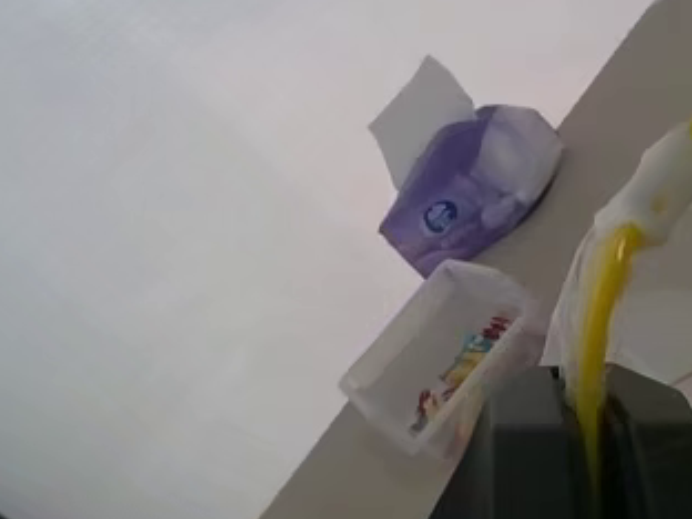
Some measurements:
Is the spot at pixel (568,191) farther from the camera than the spot at pixel (238,56), or is it the other way around? Tell me briefly.
I think the spot at pixel (238,56).
Is the spot at pixel (562,444) farther from the camera than the spot at pixel (431,300), or is it the other way around? Tell me briefly.
I think the spot at pixel (431,300).
Is the spot at pixel (298,486) farther from the camera than the spot at pixel (229,194), or is it the other way around? Tell me briefly.
I think the spot at pixel (229,194).
Estimate the real-world distance between the spot at pixel (229,194) and the spot at pixel (222,149). Tell me briefly.
Estimated: 0.042 metres.
Along the viewing direction, how far away is the spot at pixel (222,149)? Tell me briefly.
I'd say 0.867 metres.
How far would I have to move to get from the spot at pixel (431,300) to the spot at pixel (238,56) in a straight line? Tell me briefly.
roughly 0.413 metres
